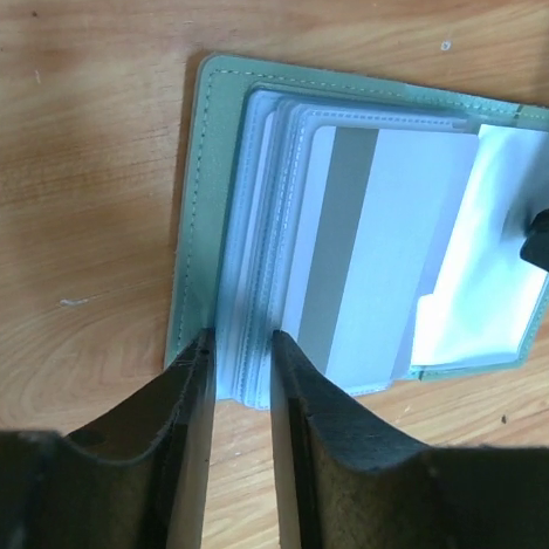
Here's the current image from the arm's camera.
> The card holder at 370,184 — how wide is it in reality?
About 99 mm.
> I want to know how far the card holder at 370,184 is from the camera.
About 136 mm.
